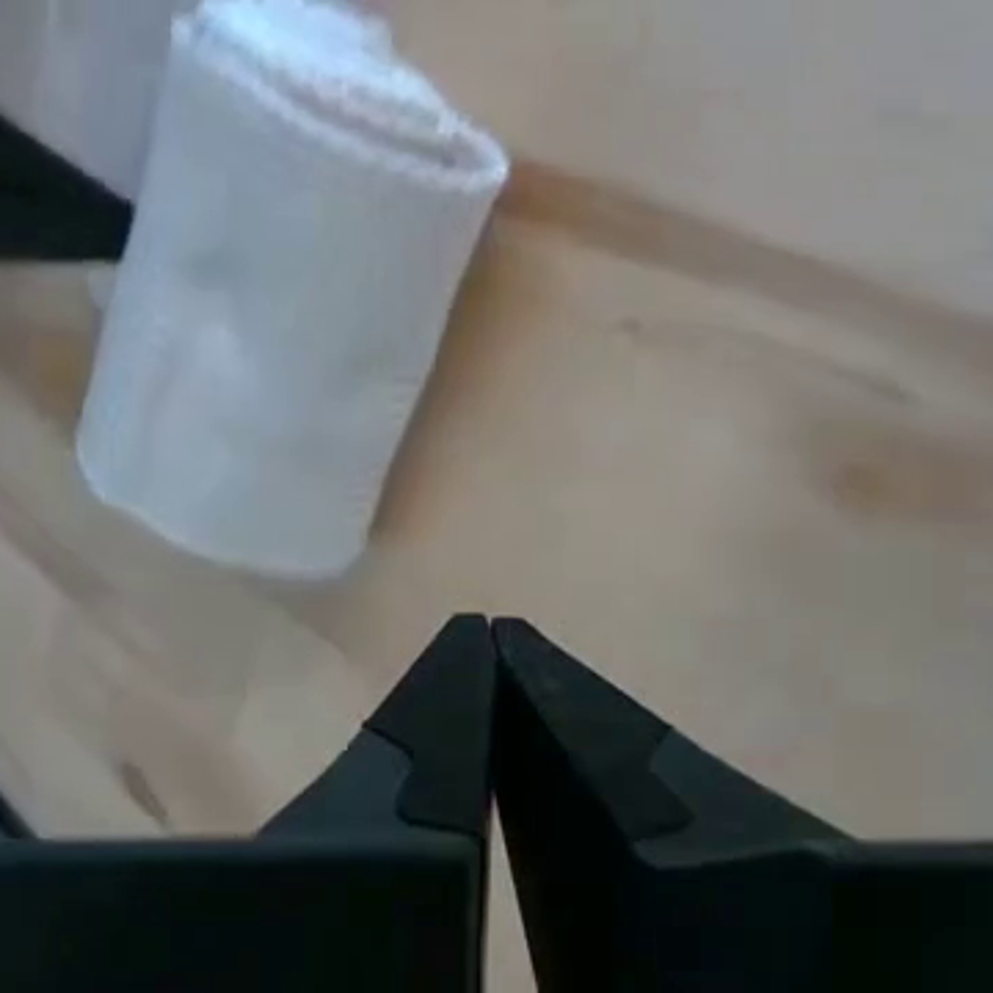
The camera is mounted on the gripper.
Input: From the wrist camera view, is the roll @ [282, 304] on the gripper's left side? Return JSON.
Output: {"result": true}
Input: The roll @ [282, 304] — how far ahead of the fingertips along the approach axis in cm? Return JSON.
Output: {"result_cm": 4}
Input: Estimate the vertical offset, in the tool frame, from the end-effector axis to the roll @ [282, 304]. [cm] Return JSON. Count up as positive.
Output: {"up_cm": 4}
